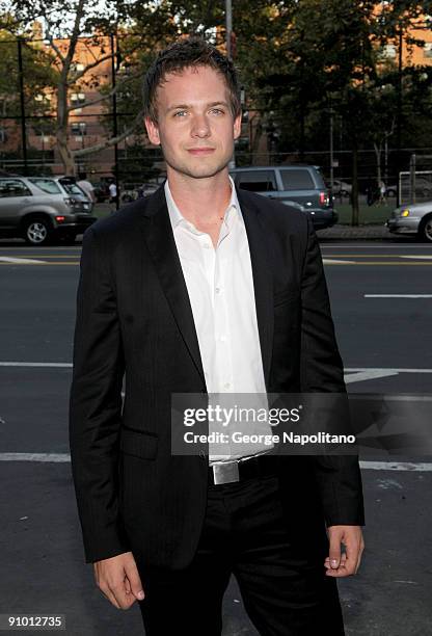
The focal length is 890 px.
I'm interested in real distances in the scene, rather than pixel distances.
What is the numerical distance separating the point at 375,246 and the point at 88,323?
17484mm

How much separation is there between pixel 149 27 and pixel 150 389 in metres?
29.3

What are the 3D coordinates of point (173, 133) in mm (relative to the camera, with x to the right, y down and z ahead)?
(-102, -449, 2160)

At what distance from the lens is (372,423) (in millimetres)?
6352

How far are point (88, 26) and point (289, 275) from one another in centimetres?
2869

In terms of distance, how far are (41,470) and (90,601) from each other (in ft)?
5.48

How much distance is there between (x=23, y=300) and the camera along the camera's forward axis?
1174 centimetres

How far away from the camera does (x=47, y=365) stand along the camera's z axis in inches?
314

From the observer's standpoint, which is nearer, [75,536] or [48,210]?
[75,536]

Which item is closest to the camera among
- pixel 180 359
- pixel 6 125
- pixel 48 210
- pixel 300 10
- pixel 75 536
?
pixel 180 359

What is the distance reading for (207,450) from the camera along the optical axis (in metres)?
2.09

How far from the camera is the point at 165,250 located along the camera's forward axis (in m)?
2.14

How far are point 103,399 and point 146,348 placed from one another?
0.53 ft

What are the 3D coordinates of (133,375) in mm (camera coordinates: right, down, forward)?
(-198, 138, 2129)

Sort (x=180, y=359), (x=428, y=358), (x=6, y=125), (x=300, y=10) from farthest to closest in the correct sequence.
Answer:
1. (x=6, y=125)
2. (x=300, y=10)
3. (x=428, y=358)
4. (x=180, y=359)

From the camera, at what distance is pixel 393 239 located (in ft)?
68.7

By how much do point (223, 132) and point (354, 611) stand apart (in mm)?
2223

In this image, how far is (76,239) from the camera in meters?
23.2

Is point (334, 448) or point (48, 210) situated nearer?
point (334, 448)

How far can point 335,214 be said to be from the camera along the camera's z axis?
2059 centimetres

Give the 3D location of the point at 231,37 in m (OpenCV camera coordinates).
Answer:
(0.41, -7.63, 24.17)

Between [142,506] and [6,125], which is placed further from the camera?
[6,125]

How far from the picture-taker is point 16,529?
4406 millimetres
